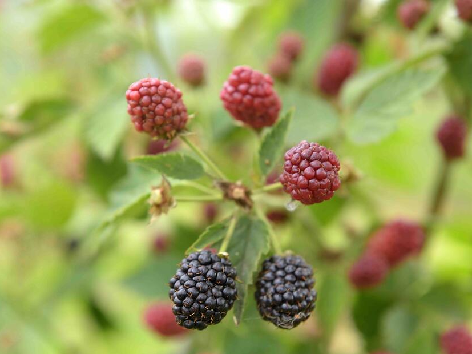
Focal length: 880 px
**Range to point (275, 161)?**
0.275 m

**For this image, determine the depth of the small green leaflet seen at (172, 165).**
0.276 m

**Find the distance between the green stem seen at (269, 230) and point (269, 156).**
0.024 m

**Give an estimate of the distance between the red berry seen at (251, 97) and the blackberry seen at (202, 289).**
0.067 m

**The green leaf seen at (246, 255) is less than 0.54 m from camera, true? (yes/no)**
yes

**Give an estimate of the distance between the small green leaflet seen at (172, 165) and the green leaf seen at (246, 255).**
0.037 m

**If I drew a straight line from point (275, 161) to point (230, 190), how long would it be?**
0.017 m

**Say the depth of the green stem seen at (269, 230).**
0.270 m

